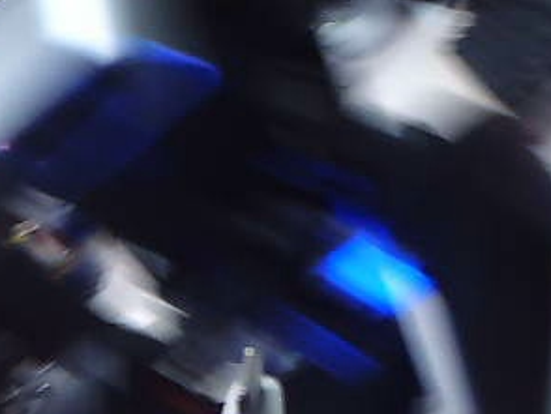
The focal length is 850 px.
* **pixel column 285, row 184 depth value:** 20.3 cm
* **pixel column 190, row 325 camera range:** 22.6 cm
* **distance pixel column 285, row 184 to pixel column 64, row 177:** 5.1 cm
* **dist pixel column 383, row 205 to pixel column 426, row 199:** 1.3 cm
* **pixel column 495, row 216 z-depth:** 17.5 cm
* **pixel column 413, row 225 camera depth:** 17.3 cm
